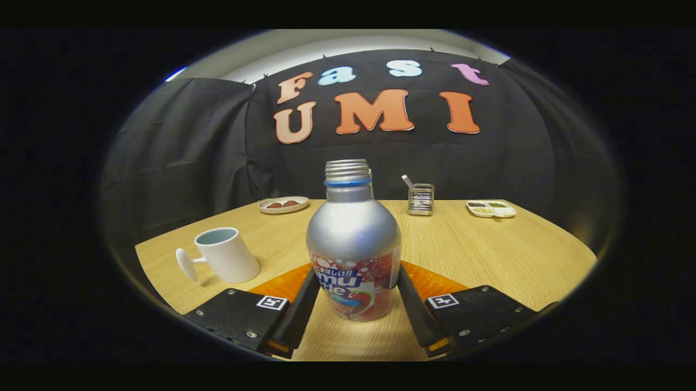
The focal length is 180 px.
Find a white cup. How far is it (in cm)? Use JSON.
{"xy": [223, 254], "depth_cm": 17.1}
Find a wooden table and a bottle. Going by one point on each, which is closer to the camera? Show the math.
Wooden table: pixel (489, 250), depth ≈ 25.0 cm
Bottle: pixel (353, 244), depth ≈ 9.7 cm
Compare the depths: 9.7 < 25.0
Closer: bottle
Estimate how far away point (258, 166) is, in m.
0.946
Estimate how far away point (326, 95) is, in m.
0.783
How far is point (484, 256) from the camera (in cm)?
23.4
